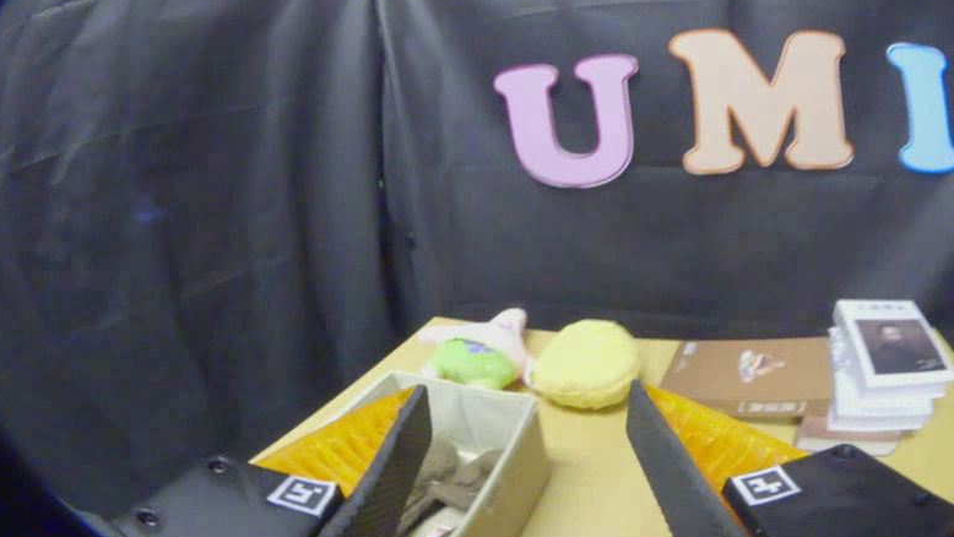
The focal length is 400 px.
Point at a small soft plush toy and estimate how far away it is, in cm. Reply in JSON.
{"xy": [481, 358], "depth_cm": 58.5}
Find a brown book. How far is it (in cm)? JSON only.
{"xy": [759, 379], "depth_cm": 47.8}
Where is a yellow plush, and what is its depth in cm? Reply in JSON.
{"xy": [585, 367], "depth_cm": 53.9}
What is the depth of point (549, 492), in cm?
40.6
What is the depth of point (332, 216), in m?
0.854
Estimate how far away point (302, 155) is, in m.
0.776
